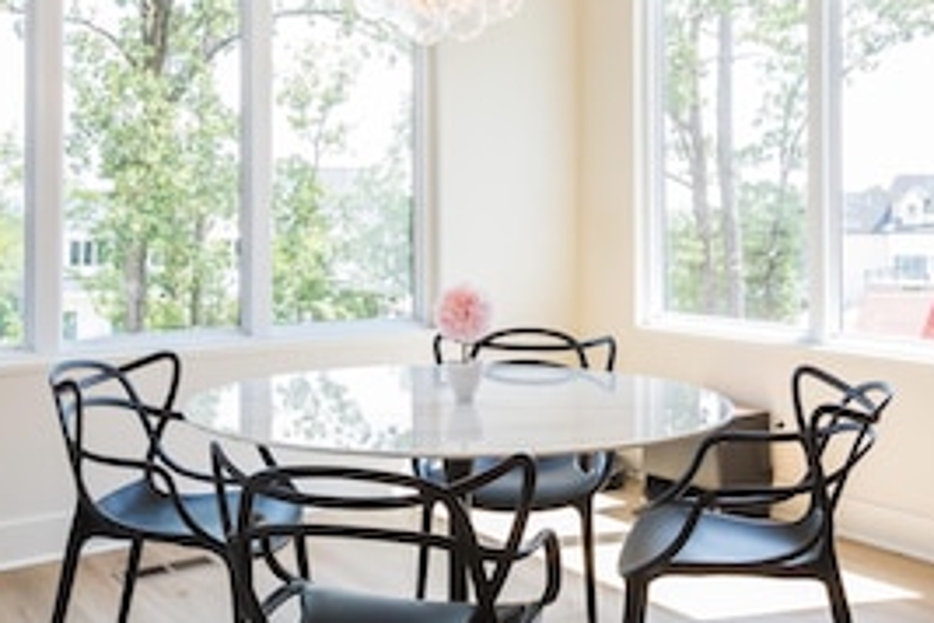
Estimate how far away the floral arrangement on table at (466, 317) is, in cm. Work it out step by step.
Edge pixels: (463, 284), (463, 360)
Real size ≈ 18.1 cm
Apparent size = 360 - 284 = 76 px
Focal length ≈ 1130 px
Depth = focal length * real size / apparent size = 1130 * 18.1 / 76 = 269.1 cm
